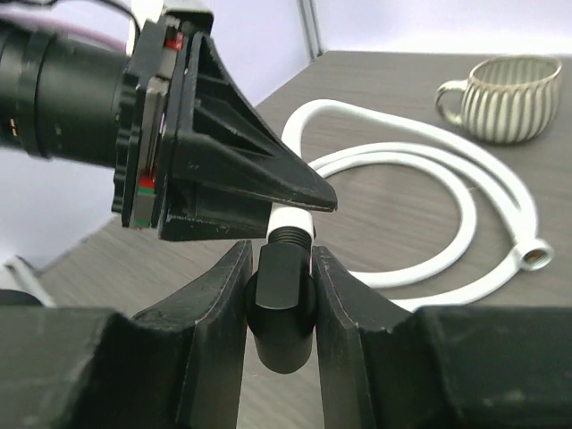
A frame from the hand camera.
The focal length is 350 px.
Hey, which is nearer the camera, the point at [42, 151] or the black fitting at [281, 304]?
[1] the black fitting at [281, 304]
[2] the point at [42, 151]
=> 1
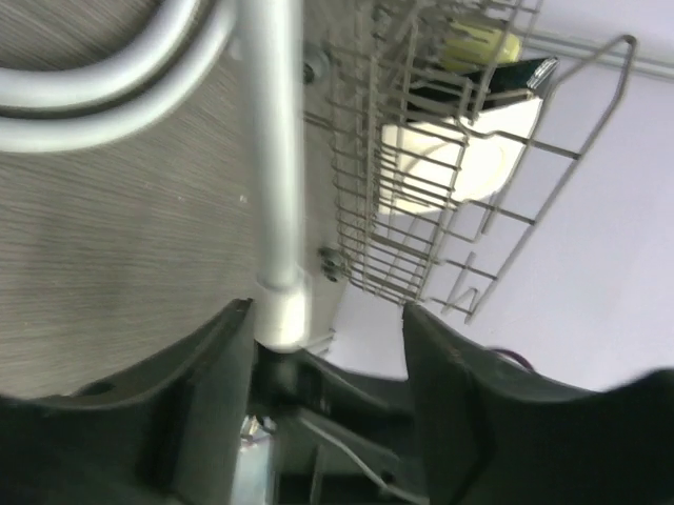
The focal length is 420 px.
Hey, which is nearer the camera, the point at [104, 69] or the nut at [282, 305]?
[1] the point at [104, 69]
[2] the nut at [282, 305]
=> 2
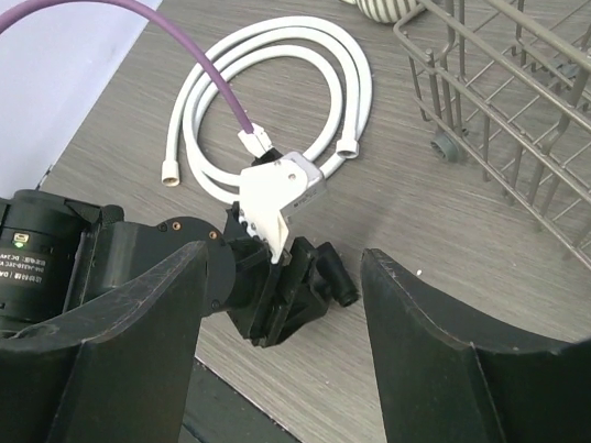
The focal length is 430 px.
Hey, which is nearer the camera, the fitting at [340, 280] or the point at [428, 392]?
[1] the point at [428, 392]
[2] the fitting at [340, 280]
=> 1
